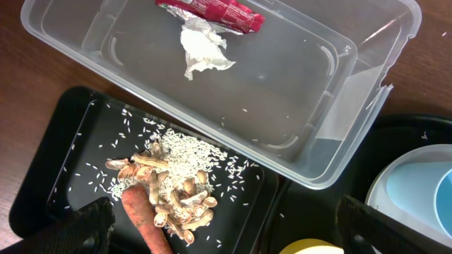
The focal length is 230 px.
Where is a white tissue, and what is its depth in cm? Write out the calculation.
Position in the image: (201, 41)
Endpoints: (194, 18), (210, 68)
Size in the image = √((210 - 194)² + (68 - 18)²) = 52 px
True size ≈ 6.0 cm
Distance from the camera = focal length · true size / size in the image = 230 · 6.0 / 52 = 26.5 cm
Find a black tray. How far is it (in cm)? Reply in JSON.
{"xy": [87, 124], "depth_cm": 30.3}
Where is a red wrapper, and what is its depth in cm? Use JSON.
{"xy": [224, 11], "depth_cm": 29.5}
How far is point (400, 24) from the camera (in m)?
0.21
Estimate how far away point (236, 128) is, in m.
0.29
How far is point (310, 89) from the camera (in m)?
0.30
